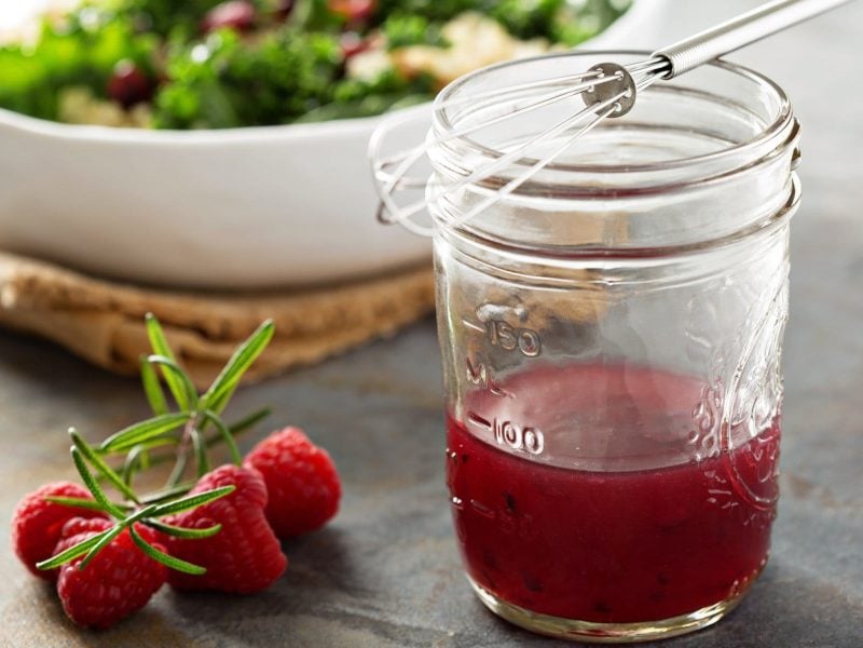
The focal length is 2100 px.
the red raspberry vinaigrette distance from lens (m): 0.401
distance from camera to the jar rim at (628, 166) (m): 0.377
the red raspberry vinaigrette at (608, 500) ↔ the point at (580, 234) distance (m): 0.051
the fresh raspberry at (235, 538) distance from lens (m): 0.429
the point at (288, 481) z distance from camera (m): 0.455
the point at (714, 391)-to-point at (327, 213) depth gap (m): 0.139
